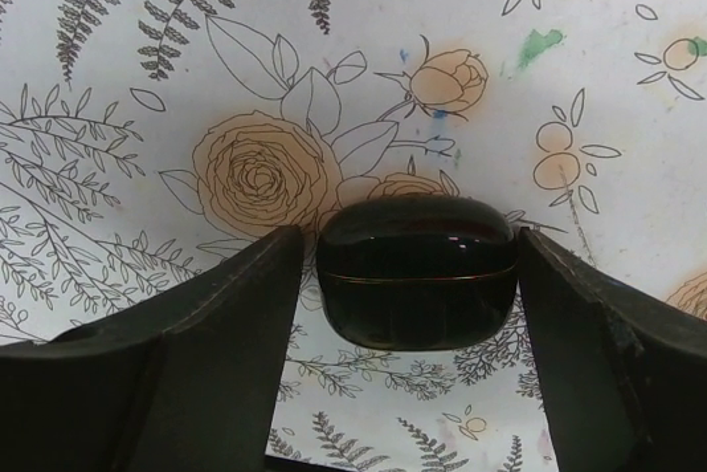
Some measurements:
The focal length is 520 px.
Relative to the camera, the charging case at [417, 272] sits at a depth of 0.13 m.
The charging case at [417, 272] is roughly 0.05 m across.
